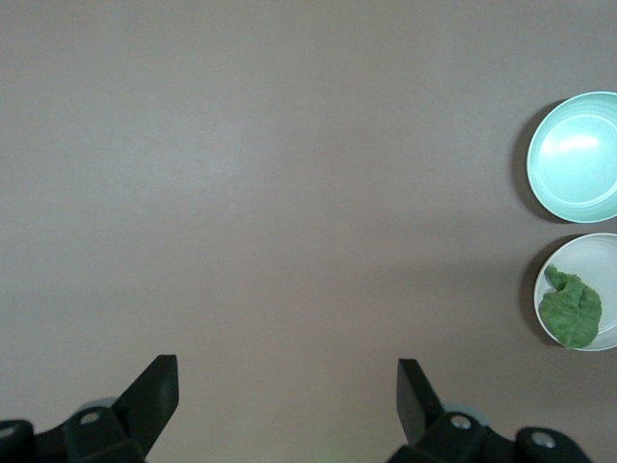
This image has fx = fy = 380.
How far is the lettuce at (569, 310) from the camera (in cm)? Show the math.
Real span ≈ 11.5 cm
Edges: (563, 345), (577, 276)
Span in pixels = √((577 − 563)² + (345 − 276)²) = 70 px
Distance = focal length × real span ÷ span in pixels = 380 × 11.5 ÷ 70 = 62.4 cm
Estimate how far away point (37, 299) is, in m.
0.65
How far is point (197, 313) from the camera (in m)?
0.65
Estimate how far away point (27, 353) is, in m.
0.67
